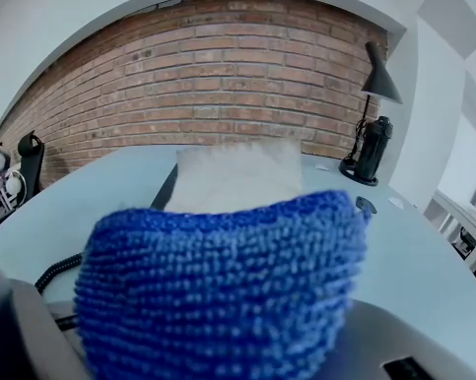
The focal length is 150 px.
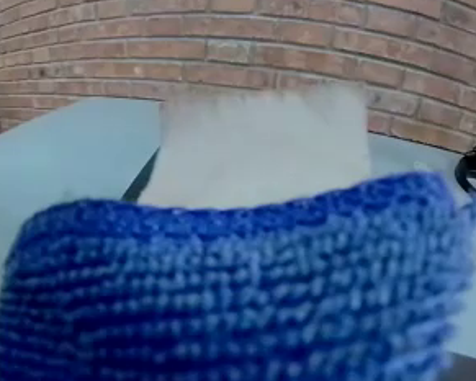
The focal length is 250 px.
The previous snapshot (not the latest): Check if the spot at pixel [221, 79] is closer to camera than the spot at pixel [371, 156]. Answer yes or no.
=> no
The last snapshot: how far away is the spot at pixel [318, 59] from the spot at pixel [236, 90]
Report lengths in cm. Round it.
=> roughly 21 cm
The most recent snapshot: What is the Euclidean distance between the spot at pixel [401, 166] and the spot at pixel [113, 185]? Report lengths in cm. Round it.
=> roughly 48 cm
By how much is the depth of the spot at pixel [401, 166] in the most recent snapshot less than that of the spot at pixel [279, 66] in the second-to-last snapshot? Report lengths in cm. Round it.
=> 8 cm
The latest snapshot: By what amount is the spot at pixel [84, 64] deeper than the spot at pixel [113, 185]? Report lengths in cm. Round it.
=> roughly 37 cm
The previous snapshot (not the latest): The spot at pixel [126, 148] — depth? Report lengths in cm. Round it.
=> roughly 64 cm
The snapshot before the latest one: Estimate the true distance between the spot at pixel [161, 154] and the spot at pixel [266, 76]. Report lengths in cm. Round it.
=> roughly 51 cm
